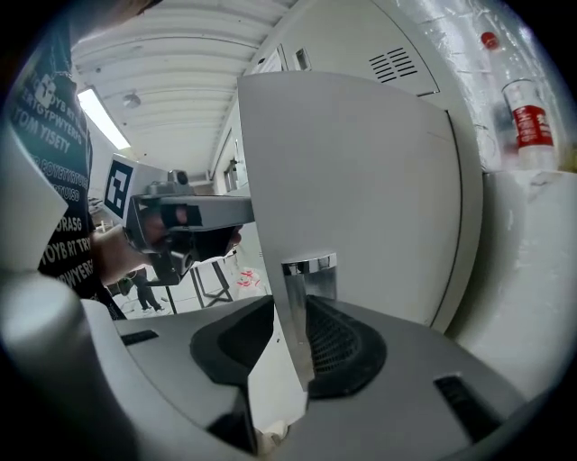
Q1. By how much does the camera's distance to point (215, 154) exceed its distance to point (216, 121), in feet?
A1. 3.1 feet

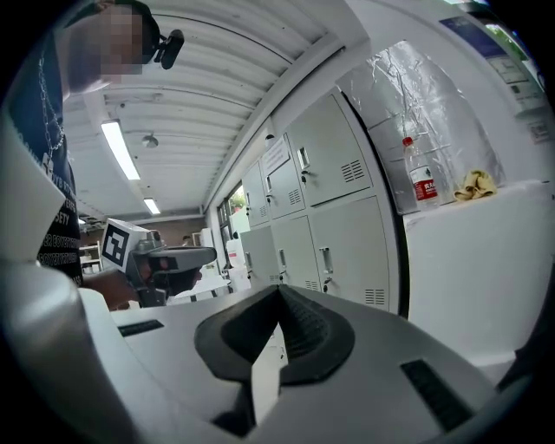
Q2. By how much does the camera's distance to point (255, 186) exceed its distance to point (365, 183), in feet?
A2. 1.7 feet

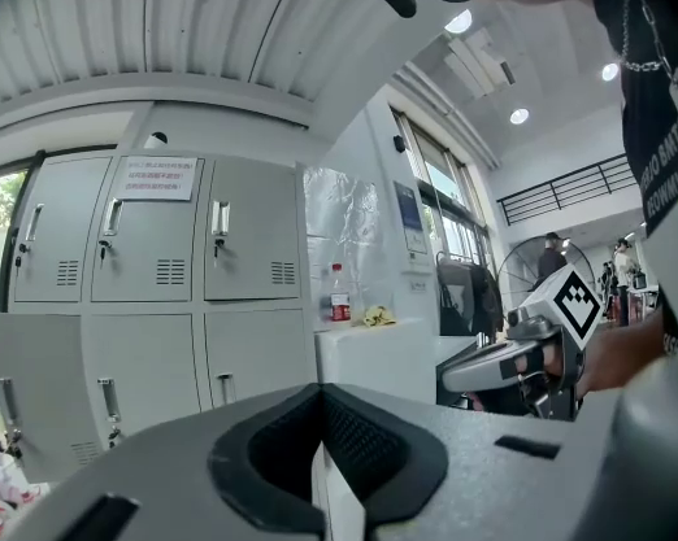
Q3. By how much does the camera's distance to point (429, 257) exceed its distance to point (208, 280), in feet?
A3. 4.6 feet

